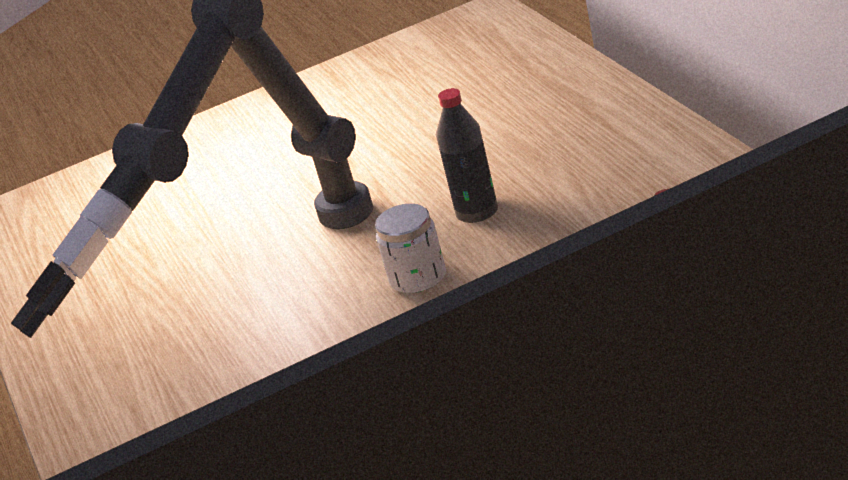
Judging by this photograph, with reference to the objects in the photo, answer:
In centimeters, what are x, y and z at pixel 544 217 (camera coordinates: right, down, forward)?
(16.6, -3.1, 200.5)

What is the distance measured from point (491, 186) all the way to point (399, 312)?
245 mm

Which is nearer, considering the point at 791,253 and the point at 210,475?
the point at 210,475

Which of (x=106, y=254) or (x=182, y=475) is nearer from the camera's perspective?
(x=182, y=475)

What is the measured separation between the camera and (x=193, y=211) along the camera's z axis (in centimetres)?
222.8

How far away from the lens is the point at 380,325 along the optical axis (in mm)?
987

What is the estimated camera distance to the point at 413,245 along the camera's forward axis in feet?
6.16

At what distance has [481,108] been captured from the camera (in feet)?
7.53

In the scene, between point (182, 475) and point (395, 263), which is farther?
point (395, 263)

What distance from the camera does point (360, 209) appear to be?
208.3cm

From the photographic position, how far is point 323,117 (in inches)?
79.07

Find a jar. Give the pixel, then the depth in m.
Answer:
[410, 248], 1.877 m

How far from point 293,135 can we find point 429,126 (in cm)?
31.0

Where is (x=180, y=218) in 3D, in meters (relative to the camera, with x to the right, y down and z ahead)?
(-0.370, -0.033, 2.219)

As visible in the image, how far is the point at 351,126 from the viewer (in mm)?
2042

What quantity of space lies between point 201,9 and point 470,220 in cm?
47.4

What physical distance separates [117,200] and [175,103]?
14.1cm

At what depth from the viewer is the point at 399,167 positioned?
2.20m
